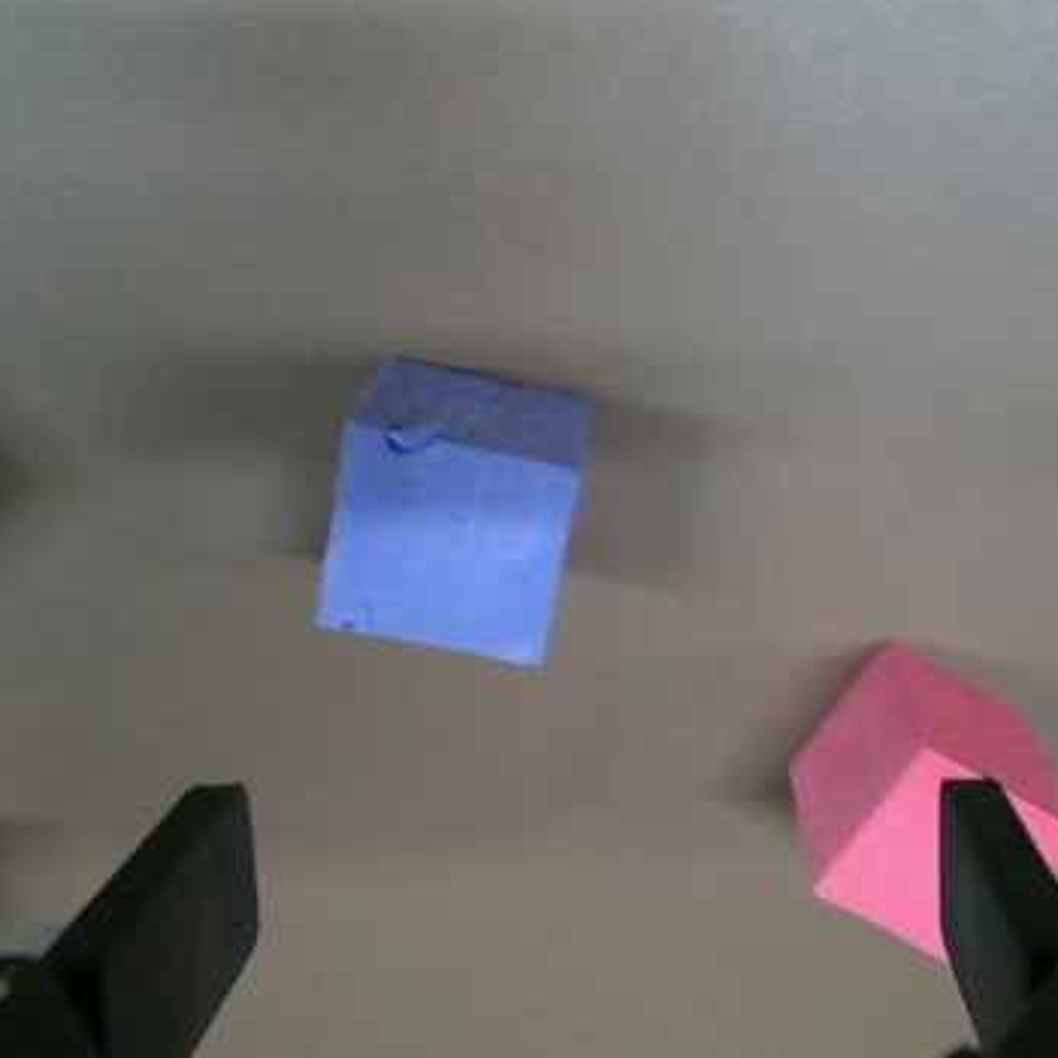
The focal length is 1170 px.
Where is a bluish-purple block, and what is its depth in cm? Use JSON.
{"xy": [464, 464], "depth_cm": 30.4}
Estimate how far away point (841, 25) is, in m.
0.326
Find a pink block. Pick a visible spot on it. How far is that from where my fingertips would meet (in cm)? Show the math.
Where the fingertips would meet: at (597, 796), depth ≈ 16.4 cm
Pink block: at (914, 726), depth ≈ 34.4 cm
Forward = object depth − fingertip depth = 34.4 − 16.4 = 18.0 cm
Right of the fingertips ≈ 8.1 cm
Down from the fingertips ≈ 4.5 cm
Total distance = √(forward² + right² + down²) = √(18.0² + 8.1² + 4.5²) = 20.2 cm
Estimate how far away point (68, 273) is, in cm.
34.3
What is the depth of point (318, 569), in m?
0.374
